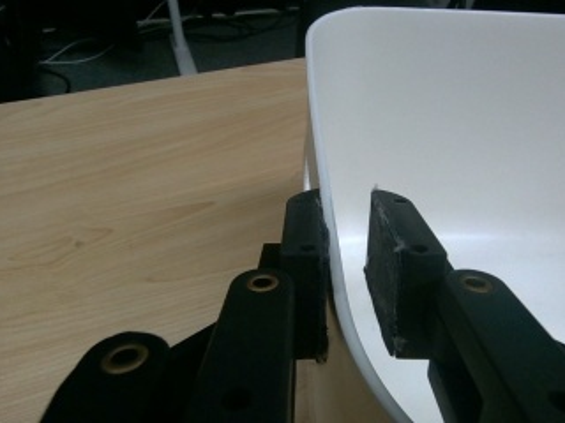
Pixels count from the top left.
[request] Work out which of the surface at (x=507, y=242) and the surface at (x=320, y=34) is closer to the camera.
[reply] The surface at (x=320, y=34) is closest.
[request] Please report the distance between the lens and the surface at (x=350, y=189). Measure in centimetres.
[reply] Around 24.2cm.
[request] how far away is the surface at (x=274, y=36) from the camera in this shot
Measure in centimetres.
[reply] It's about 190.0cm away.
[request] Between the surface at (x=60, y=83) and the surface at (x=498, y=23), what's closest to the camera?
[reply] The surface at (x=498, y=23), I think.
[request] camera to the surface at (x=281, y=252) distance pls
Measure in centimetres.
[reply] The surface at (x=281, y=252) sits about 7.8cm away.
